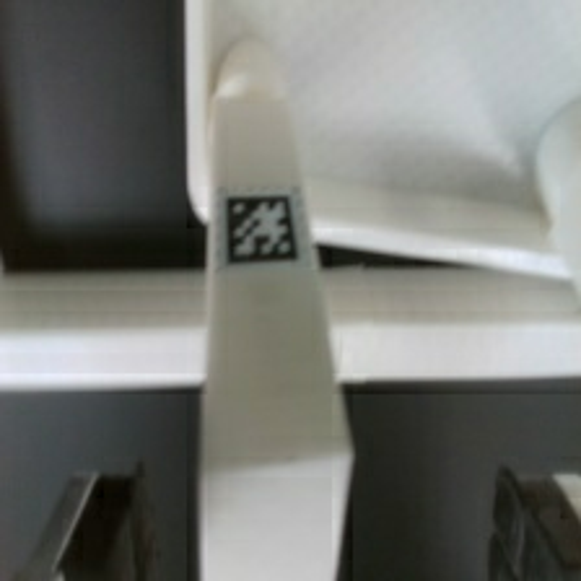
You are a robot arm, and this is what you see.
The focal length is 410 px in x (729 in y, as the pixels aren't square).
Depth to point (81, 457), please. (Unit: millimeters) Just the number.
276
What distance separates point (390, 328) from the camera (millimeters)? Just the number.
212
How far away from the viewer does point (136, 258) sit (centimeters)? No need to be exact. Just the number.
23
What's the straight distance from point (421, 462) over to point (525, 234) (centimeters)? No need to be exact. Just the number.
12
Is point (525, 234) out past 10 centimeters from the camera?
yes
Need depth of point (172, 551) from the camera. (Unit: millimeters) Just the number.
310
